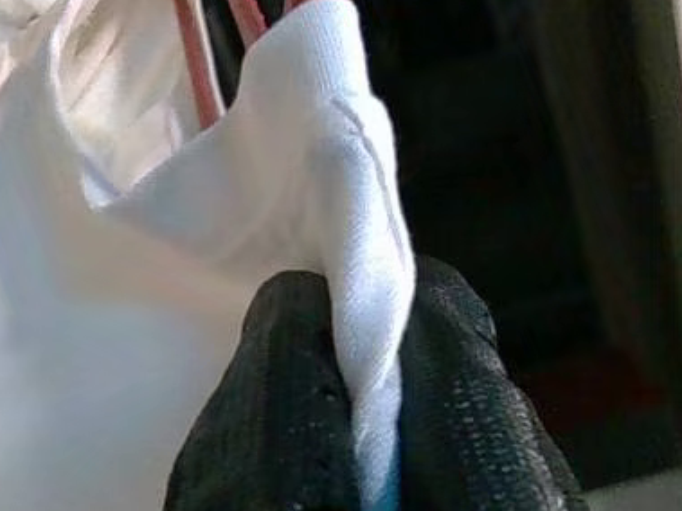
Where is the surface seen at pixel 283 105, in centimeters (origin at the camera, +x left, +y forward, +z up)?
(0.6, 7.9, 1.6)

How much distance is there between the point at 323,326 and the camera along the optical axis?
70mm

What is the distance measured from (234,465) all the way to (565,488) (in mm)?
27

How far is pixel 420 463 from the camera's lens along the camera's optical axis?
6.2 cm

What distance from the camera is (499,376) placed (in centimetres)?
6.7

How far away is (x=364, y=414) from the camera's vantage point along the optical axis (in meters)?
0.07

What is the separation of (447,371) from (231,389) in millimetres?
19

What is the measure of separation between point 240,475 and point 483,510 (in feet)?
0.06

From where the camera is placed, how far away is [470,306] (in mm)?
72

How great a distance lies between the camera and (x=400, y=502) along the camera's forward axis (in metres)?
0.06

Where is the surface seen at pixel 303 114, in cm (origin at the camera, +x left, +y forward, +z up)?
(0.4, 7.5, 1.5)

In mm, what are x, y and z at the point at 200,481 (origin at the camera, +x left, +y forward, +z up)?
(12, 62, -19)

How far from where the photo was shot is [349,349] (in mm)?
68

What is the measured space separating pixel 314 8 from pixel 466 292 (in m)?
0.03

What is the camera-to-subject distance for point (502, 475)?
58mm

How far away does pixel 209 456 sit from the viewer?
6.3cm
